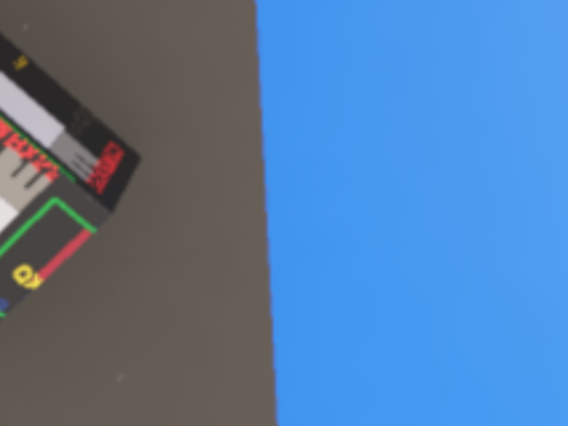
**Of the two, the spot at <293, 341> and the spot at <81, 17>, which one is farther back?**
The spot at <293, 341>, I'd say.

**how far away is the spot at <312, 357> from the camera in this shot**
It's about 29.2 cm away.

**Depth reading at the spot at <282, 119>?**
Looks like 25.7 cm.

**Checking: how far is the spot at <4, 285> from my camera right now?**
Around 23.9 cm.

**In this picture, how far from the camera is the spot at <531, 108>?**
Estimated at 25.1 cm.

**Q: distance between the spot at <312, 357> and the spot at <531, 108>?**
I'd say 10.6 cm.

